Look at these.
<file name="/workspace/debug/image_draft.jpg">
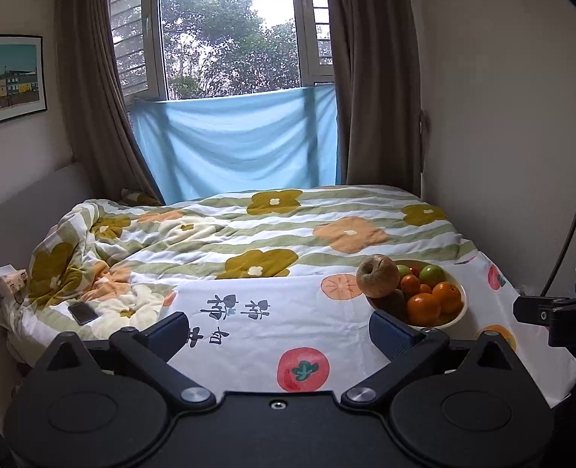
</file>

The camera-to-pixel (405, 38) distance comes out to 1.26 meters.
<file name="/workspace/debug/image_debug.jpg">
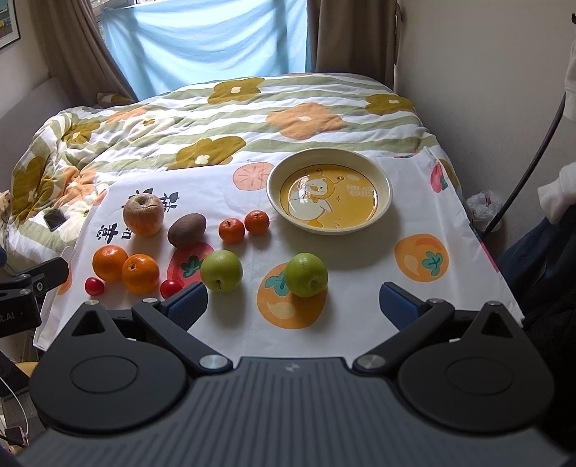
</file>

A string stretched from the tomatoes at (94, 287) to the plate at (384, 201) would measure 0.48 meters.
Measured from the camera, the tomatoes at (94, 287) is 0.33 meters away.
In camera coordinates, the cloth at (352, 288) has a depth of 0.34 meters.
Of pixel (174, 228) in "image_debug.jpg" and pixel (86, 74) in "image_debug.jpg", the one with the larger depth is pixel (86, 74) in "image_debug.jpg".
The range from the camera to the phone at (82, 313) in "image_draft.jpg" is 0.75 meters.
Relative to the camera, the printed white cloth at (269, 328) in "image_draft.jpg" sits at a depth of 0.46 meters.
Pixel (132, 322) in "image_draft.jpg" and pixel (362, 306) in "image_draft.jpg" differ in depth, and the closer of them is pixel (362, 306) in "image_draft.jpg".
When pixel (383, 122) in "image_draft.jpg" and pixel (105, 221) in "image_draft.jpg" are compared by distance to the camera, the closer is pixel (105, 221) in "image_draft.jpg".
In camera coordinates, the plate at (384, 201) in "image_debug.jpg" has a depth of 0.41 meters.
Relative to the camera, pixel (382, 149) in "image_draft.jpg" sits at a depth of 1.61 meters.
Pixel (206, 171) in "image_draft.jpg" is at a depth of 1.76 meters.
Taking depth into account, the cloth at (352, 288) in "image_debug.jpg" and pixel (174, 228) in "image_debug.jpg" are 0.27 meters apart.
